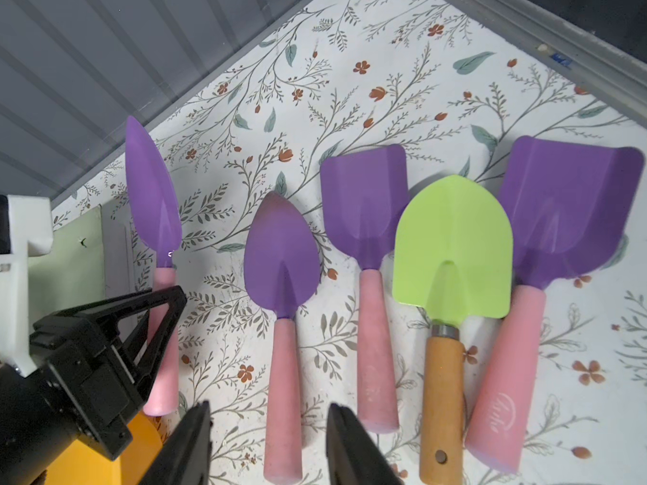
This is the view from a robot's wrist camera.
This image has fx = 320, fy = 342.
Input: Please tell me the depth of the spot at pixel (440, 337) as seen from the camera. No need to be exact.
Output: ~0.23 meters
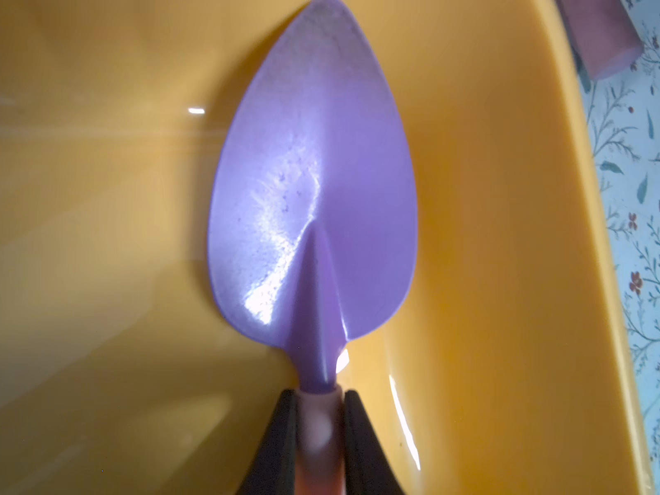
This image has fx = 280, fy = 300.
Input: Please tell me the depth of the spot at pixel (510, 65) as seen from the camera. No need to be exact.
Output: ~0.07 meters
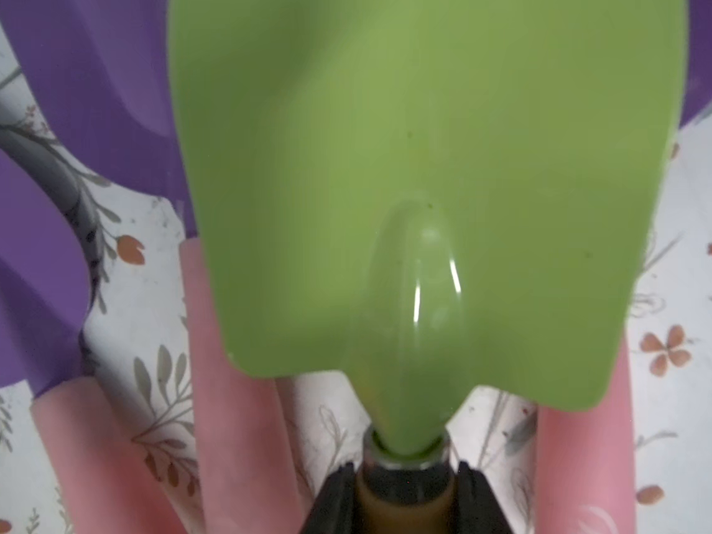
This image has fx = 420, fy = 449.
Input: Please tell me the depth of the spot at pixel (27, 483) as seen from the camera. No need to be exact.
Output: ~0.16 meters
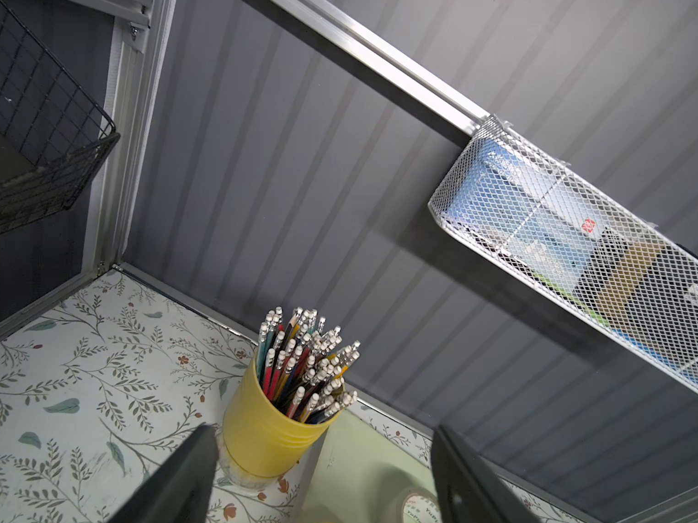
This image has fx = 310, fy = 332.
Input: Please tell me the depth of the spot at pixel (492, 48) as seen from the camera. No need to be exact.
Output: ~0.38 meters
